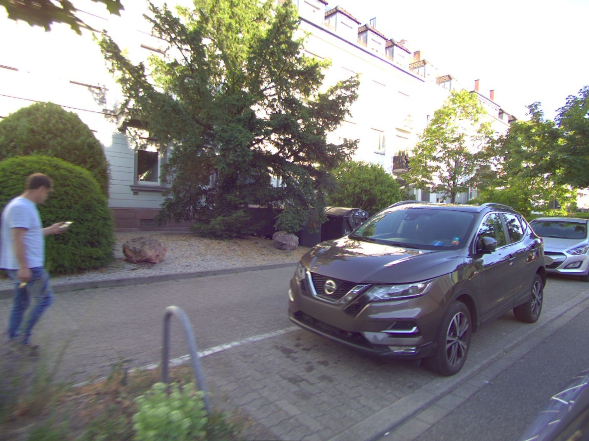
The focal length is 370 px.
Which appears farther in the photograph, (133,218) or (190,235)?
(133,218)

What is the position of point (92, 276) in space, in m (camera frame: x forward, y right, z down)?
(6.16, -3.53, 0.95)

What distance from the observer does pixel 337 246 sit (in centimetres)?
419

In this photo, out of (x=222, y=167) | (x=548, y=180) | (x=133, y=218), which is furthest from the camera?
(x=548, y=180)

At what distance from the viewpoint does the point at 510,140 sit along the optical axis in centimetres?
2005

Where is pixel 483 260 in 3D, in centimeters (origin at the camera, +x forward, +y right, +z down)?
(394, 196, 39)

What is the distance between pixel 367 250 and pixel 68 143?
844cm

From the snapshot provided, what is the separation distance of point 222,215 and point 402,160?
1722 cm

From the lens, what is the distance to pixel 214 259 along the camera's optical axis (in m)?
8.46

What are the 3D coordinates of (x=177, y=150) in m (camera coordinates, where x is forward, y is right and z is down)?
(10.45, -3.42, -1.98)

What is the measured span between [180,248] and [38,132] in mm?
4291

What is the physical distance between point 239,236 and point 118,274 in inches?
203

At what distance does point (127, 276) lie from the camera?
633cm

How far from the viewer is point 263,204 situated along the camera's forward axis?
12.7 meters

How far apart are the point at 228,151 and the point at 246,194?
237 centimetres

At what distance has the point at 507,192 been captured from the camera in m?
26.8

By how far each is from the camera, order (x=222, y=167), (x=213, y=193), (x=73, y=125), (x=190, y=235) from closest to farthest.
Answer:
(x=222, y=167), (x=73, y=125), (x=190, y=235), (x=213, y=193)

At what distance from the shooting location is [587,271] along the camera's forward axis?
8.92m

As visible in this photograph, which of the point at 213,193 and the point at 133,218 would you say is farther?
the point at 133,218

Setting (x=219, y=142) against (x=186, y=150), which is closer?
(x=219, y=142)

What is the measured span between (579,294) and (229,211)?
8428 millimetres

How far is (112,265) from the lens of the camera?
702 cm

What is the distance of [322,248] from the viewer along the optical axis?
407cm
